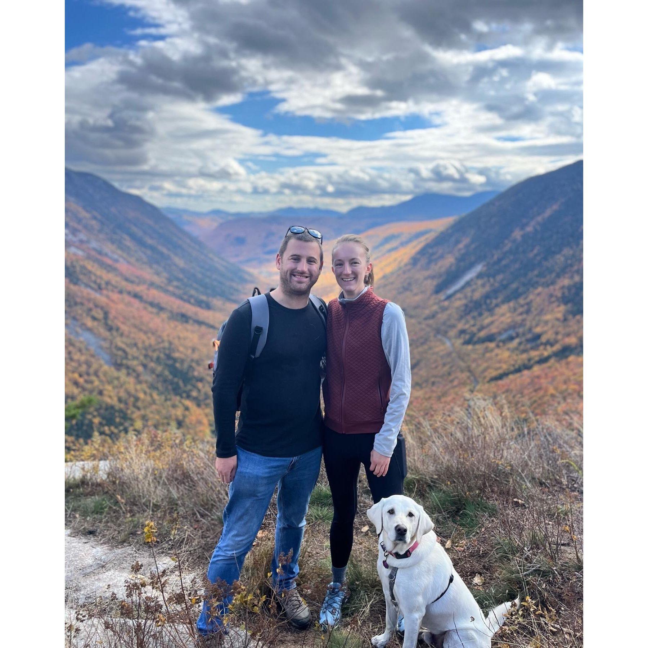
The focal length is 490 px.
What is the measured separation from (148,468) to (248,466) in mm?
2837

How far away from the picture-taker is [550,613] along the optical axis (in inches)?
98.0

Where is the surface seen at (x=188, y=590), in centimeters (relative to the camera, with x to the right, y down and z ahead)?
(-82, 161, 296)

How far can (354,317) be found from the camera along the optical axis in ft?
7.78

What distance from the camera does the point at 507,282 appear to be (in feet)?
240

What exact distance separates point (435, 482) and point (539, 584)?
1418 mm

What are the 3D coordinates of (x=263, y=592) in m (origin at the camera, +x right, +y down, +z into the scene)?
(-0.34, 1.52, 2.79)

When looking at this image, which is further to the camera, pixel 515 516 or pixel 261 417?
pixel 515 516

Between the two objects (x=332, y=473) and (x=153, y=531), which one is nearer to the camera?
(x=153, y=531)

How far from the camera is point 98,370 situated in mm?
61219

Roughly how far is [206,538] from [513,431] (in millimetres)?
3193

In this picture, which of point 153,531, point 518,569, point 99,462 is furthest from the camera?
point 99,462

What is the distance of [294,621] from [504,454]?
2385mm

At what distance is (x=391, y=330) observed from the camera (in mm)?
2268

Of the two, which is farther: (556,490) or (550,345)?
(550,345)

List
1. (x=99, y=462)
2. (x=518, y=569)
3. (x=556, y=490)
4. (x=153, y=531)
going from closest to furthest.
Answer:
(x=153, y=531) → (x=518, y=569) → (x=556, y=490) → (x=99, y=462)

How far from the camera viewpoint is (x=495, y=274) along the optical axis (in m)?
78.4

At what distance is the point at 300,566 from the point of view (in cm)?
296

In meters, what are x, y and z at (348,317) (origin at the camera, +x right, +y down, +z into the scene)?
(0.12, -0.03, 2.39)

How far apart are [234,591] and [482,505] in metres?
2.28

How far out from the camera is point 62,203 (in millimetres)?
2406

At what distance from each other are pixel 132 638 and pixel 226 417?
933mm

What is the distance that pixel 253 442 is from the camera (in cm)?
239
